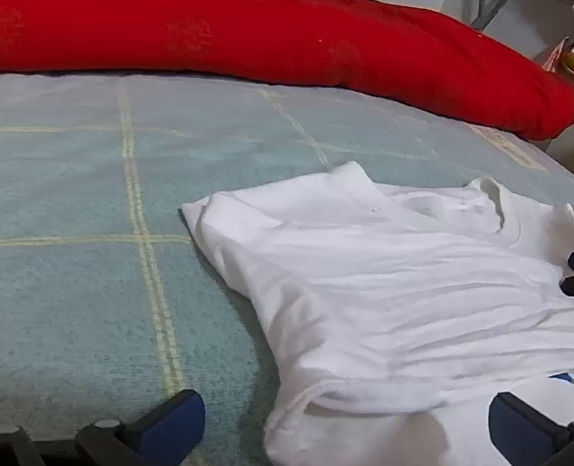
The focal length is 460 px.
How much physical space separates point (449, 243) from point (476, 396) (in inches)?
4.92

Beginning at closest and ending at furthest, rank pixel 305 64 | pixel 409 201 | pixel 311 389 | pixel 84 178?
pixel 311 389 → pixel 84 178 → pixel 409 201 → pixel 305 64

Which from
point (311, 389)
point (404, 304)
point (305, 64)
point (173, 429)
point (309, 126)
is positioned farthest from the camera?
point (305, 64)

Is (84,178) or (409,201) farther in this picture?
(409,201)

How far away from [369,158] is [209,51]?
0.674 feet

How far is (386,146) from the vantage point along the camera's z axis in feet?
1.398

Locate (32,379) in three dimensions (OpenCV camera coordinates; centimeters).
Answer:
(-8.7, 4.5, 13.2)

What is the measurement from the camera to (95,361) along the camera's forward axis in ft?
0.479

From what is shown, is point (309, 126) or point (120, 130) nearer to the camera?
point (120, 130)

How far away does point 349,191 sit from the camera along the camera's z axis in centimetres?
28.6

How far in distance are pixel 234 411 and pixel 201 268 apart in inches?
3.03

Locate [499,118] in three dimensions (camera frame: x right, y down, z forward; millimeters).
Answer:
(342, -198, 688)

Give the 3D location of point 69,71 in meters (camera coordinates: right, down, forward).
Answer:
(-0.221, -0.165, 0.409)

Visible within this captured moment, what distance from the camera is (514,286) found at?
0.797ft

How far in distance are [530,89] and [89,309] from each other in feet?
2.568

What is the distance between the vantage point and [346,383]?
142 millimetres

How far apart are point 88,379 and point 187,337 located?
0.137 feet

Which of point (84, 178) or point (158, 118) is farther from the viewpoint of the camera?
point (158, 118)

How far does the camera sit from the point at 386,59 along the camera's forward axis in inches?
21.74

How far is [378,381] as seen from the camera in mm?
152

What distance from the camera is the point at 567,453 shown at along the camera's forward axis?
0.230 ft

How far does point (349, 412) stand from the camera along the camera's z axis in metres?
0.143

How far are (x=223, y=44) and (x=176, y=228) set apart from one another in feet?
0.969
